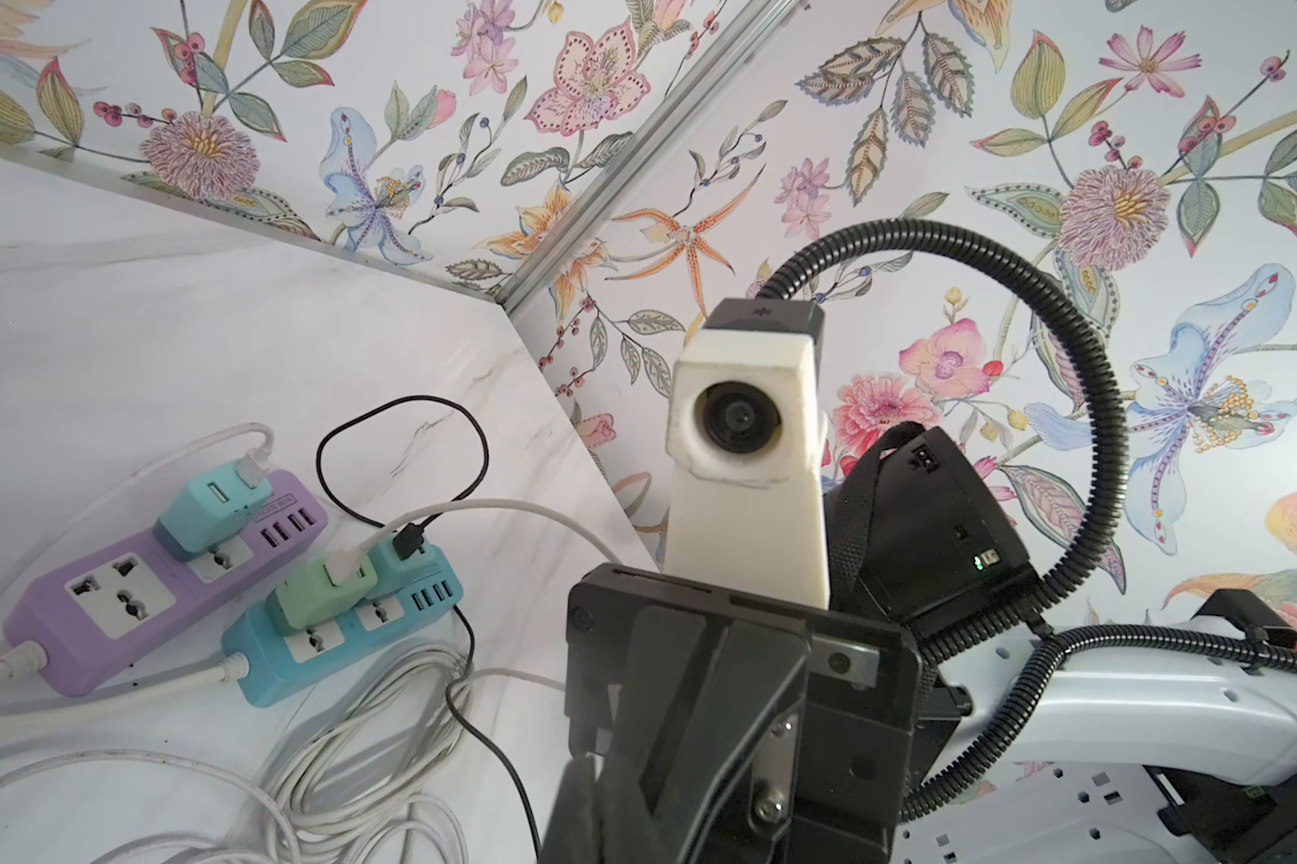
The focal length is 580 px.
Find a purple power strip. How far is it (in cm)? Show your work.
Position in the image: (124, 599)
Opposite edges: (137, 534), (195, 621)
Span in the image = √((195 − 137)² + (621 − 534)²) = 105 px
Real span ≈ 5.3 cm
Depth = focal length × real span ÷ span in the image = 580 × 5.3 ÷ 105 = 29.3 cm
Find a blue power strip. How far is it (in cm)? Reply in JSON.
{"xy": [285, 670], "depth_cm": 32.1}
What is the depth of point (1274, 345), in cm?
55.1
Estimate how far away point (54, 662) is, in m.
0.262
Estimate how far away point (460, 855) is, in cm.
36.6
